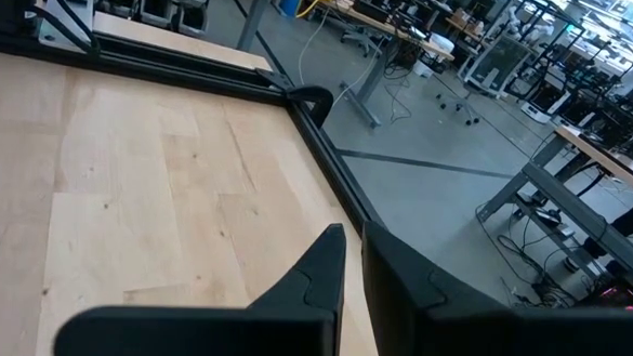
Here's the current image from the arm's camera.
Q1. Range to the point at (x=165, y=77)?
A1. 0.497 m or so.

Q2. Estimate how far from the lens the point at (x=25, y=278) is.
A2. The camera is 0.237 m from the point at (x=25, y=278).

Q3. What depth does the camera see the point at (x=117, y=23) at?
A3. About 0.579 m.

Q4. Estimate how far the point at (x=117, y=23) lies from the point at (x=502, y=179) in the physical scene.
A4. Close to 3.765 m.

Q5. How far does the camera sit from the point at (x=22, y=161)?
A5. 0.304 m, roughly.

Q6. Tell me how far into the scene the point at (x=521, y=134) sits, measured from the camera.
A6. It's roughly 4.617 m from the lens.

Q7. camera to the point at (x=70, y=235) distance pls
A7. Its depth is about 0.274 m.

